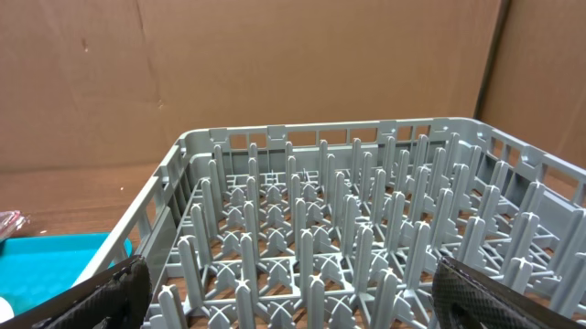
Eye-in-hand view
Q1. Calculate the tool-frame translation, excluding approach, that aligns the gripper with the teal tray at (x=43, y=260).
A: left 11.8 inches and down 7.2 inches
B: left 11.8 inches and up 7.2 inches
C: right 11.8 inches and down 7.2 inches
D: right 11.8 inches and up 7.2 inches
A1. A

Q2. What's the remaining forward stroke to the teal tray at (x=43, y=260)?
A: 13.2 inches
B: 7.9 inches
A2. B

